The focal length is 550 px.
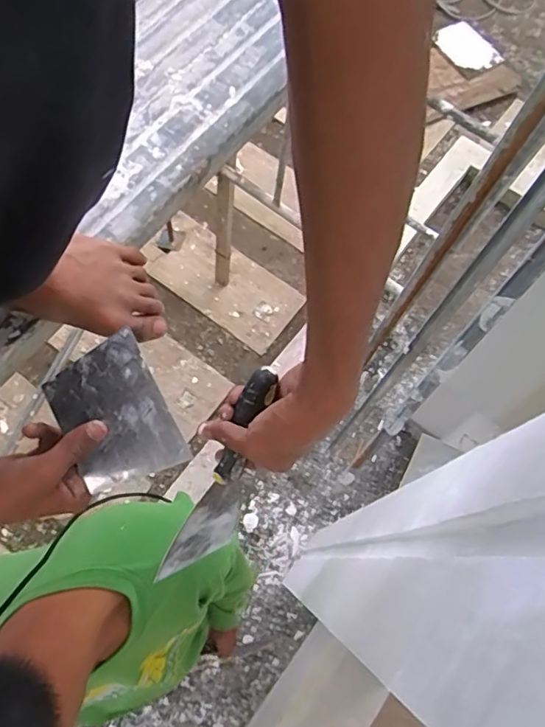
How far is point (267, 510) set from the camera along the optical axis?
208.4 centimetres

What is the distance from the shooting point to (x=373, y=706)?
1.463m

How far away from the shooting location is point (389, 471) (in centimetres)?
215.3

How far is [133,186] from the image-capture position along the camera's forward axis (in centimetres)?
62.0

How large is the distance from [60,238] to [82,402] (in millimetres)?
163

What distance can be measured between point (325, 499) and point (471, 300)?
118.9cm

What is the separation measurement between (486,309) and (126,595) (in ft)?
2.615

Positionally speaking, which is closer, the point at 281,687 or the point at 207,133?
the point at 207,133

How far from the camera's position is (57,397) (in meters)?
0.467

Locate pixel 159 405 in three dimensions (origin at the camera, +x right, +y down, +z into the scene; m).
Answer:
(-0.094, 0.035, 0.462)

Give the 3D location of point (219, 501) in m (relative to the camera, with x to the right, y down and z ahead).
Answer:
(-0.048, 0.123, 0.499)

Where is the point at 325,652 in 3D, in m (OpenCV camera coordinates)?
(0.148, 0.812, 1.562)

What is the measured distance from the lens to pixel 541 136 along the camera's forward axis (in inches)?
49.17

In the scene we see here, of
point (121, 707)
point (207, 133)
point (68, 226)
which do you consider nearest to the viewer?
point (68, 226)

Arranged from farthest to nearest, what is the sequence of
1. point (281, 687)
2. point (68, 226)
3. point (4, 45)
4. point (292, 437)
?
point (281, 687)
point (292, 437)
point (68, 226)
point (4, 45)

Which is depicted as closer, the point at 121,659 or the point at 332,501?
the point at 121,659

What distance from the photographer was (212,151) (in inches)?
25.53

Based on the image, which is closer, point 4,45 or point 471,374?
point 4,45

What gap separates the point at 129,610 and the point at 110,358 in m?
0.336

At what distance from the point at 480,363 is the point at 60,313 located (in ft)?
5.206

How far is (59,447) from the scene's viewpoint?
44.6 centimetres

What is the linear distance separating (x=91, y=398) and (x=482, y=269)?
85.3cm

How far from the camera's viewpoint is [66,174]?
11.75 inches
